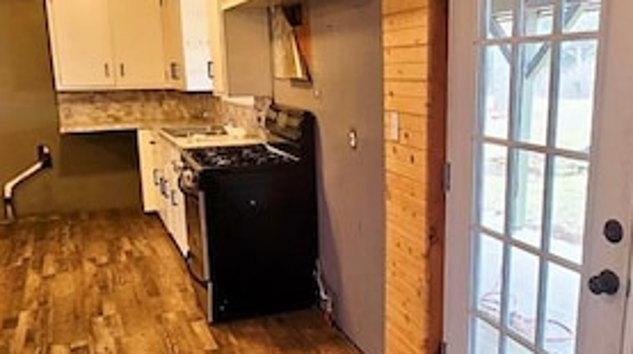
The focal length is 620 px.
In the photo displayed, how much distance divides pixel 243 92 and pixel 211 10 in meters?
0.61

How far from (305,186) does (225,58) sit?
42.2 inches

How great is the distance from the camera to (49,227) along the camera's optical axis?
5.94 m

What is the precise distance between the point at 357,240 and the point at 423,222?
73 cm

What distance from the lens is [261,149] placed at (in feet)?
12.6

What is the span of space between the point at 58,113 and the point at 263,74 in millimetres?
2995

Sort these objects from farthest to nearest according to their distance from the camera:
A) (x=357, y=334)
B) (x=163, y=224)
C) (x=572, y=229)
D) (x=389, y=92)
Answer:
(x=163, y=224)
(x=357, y=334)
(x=389, y=92)
(x=572, y=229)

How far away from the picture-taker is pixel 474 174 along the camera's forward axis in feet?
7.06

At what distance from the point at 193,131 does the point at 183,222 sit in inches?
52.5

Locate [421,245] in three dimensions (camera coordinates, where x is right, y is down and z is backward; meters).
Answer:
(0.43, 0.28, -2.44)

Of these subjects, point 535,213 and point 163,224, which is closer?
point 535,213

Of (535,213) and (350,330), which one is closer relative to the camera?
(535,213)

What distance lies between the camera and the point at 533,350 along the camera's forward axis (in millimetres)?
1914

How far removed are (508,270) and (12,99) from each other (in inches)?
217

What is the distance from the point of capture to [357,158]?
301 centimetres

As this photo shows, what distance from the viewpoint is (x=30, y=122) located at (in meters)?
6.22

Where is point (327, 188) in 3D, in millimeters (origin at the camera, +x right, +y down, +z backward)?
(74, 69, -3416)

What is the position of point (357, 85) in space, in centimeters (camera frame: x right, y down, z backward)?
(20, -43, -294)

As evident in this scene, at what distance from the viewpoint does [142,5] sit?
604cm

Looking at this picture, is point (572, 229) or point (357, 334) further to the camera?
point (357, 334)

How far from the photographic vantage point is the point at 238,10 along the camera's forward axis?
4010mm

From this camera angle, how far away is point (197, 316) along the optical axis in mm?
3654

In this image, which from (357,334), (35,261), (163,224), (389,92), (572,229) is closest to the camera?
(572,229)
